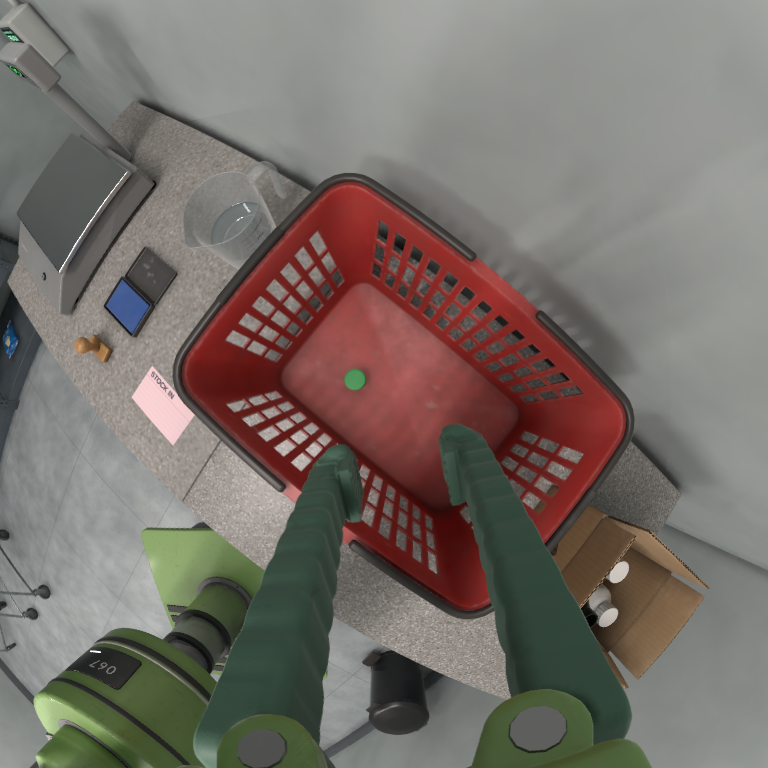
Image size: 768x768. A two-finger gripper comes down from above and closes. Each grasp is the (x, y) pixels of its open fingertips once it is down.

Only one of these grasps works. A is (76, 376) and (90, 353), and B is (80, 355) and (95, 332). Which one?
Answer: B

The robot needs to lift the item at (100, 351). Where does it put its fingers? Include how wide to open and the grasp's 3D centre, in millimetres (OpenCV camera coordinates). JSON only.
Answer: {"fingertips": [[86, 366], [90, 325]], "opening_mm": 75, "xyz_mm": [-546, -71, 518]}

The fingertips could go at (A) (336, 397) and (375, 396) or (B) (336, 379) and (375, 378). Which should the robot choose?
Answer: B

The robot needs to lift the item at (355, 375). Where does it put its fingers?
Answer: [[350, 396], [360, 363]]

